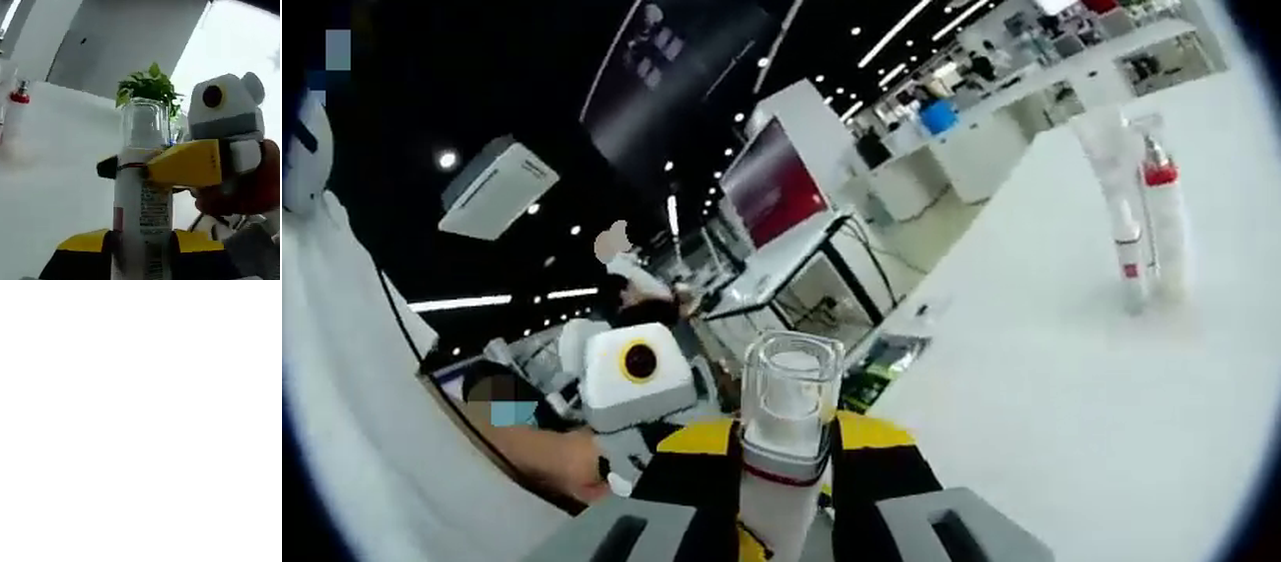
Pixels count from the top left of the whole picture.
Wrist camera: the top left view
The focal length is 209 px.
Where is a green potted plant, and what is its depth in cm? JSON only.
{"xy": [147, 88], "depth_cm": 112.9}
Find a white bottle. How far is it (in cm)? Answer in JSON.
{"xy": [142, 220], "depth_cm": 9.9}
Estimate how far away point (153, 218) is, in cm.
10.0
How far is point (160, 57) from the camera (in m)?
2.659
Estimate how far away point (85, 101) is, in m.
1.220
